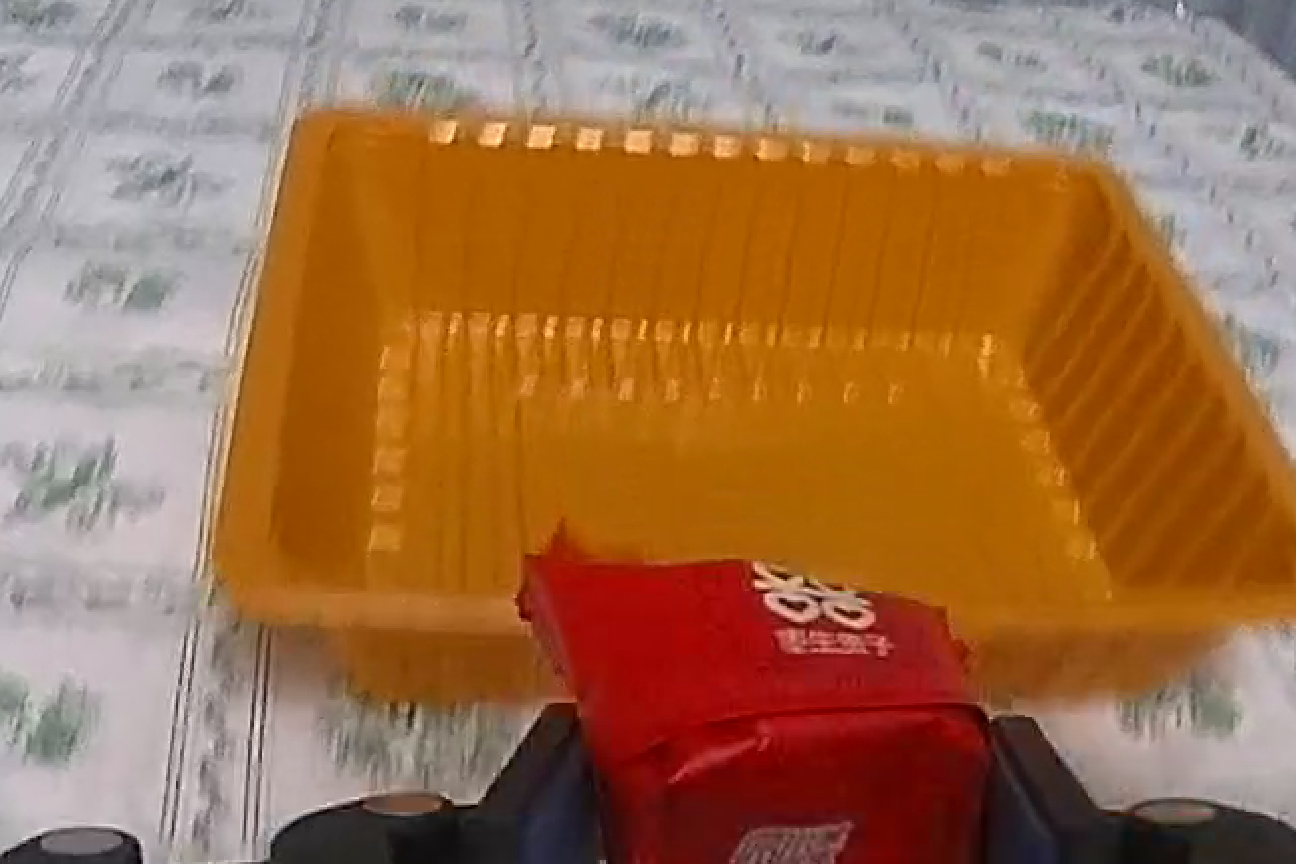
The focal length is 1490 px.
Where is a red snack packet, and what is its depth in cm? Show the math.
Pixel: (773, 728)
Endpoints: (583, 733), (979, 714)
Size in the image = √((979 - 583)² + (733 - 714)²) = 396 px
Real size ≈ 3.7 cm
Distance from the camera = focal length × real size / size in the image = 1490 × 3.7 / 396 = 13.9 cm
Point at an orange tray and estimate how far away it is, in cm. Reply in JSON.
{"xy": [928, 371], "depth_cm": 50.2}
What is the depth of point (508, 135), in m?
0.452
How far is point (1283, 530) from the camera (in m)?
0.374
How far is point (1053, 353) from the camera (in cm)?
49.2
